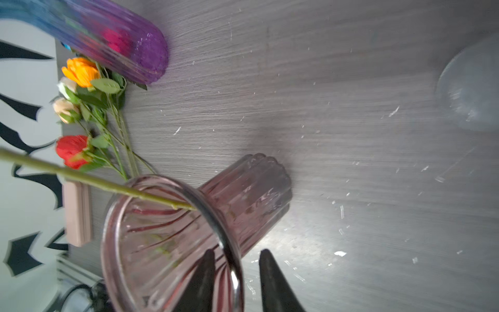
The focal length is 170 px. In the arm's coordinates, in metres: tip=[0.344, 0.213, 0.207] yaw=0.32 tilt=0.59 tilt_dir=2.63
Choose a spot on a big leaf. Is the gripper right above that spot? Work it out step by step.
Big leaf: at (106, 85)
Going straight down, the gripper lands at: (243, 256)
Gap right in the picture ≈ -0.381 m
Gap up in the picture ≈ 0.181 m
Picture right, in the arm's axes = (cos(yaw), sin(yaw)) = (cos(0.32), sin(0.32)) = (0.949, 0.315)
Picture up, in the arm's axes = (-sin(yaw), cos(yaw)) = (-0.315, 0.949)
Move = gap right × picture right + gap up × picture up = -0.381 × (0.949, 0.315) + 0.181 × (-0.315, 0.949) = (-0.419, 0.052) m
Target = tip + move = (0.344, 0.213) + (-0.419, 0.052) = (-0.075, 0.265) m
Distance to move = √((-0.419)² + 0.052²) = 0.422 m
Lined up (within 0.02 m)? 0.422 ≥ 0.02, so no
